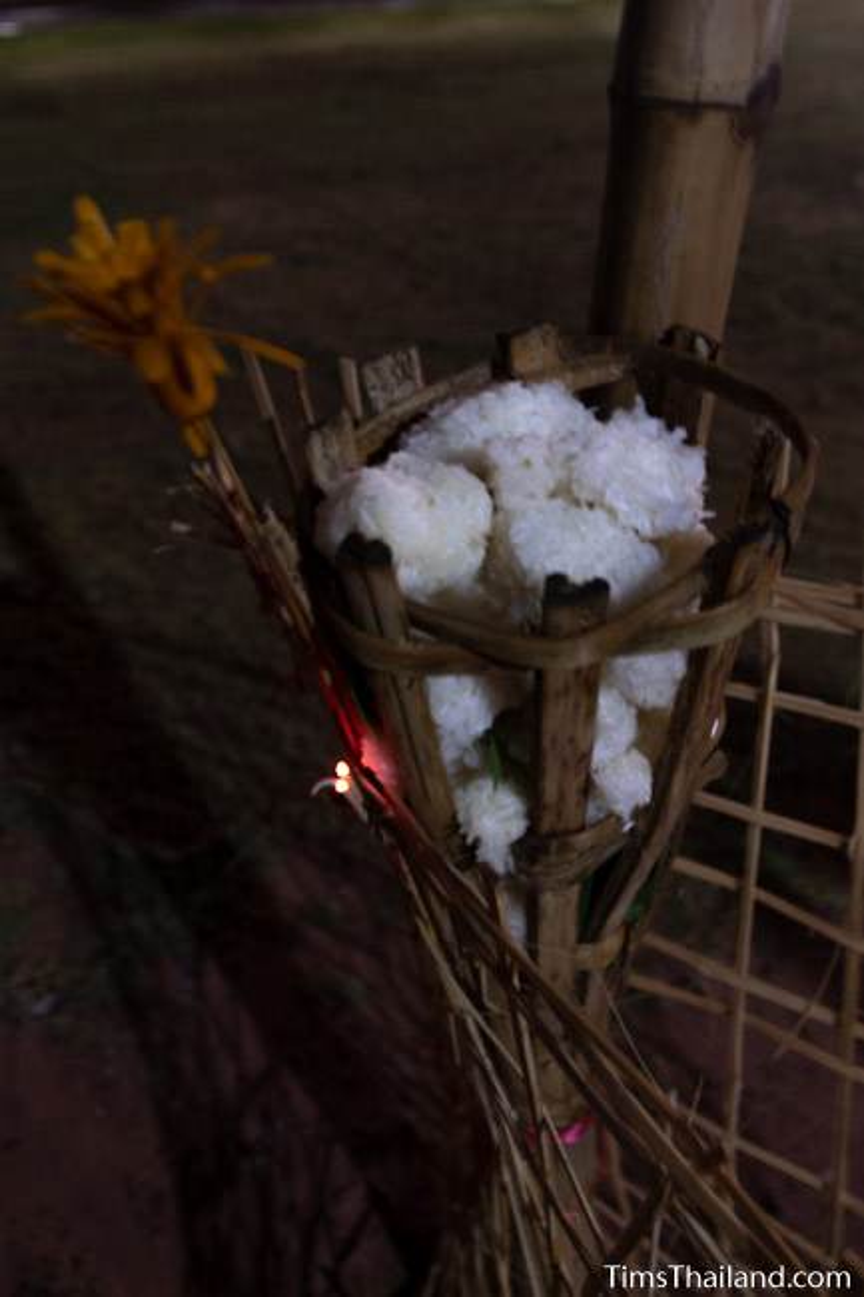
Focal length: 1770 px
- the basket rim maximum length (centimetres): 14.0
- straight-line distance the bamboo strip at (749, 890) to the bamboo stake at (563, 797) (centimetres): 20.4
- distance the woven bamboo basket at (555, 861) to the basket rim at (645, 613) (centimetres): 9.8
